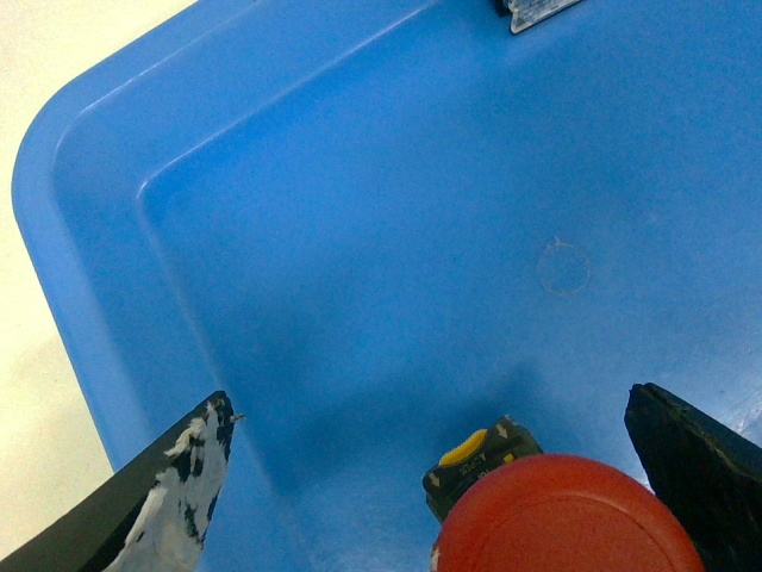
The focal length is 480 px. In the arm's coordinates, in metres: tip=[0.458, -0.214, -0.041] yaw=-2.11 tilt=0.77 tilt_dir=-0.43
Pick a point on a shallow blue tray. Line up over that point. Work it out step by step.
Shallow blue tray: at (356, 238)
Spot straight below the gripper: (441, 409)
Error right in the image ≈ -0.024 m
Error up in the image ≈ 0.054 m
Image right, in the arm's axes = (cos(yaw), sin(yaw)) = (cos(-2.11), sin(-2.11)) = (-0.513, -0.858)
Image up, in the arm's axes = (-sin(yaw), cos(yaw)) = (0.858, -0.513)
Move = error right × image right + error up × image up = -0.024 × (-0.513, -0.858) + 0.054 × (0.858, -0.513) = (0.059, -0.007) m
Goal = tip + move = (0.458, -0.214) + (0.059, -0.007) = (0.517, -0.221) m
Length of the move = √(0.059² + (-0.007)²) = 0.059 m
Lined up to begin with (within 0.02 m)? 0.059 ≥ 0.02, so no
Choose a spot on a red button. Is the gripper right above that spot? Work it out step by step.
Red button: at (566, 521)
Spot straight below the gripper: (441, 409)
Error right in the image ≈ 0.018 m
Error up in the image ≈ -0.016 m
Image right, in the arm's axes = (cos(yaw), sin(yaw)) = (cos(-2.11), sin(-2.11)) = (-0.513, -0.858)
Image up, in the arm's axes = (-sin(yaw), cos(yaw)) = (0.858, -0.513)
Move = error right × image right + error up × image up = 0.018 × (-0.513, -0.858) + (-0.016) × (0.858, -0.513) = (-0.023, -0.007) m
Goal = tip + move = (0.458, -0.214) + (-0.023, -0.007) = (0.435, -0.221) m
Length of the move = √((-0.023)² + (-0.007)²) = 0.024 m
Lined up (within 0.02 m)? 0.024 ≥ 0.02, so no
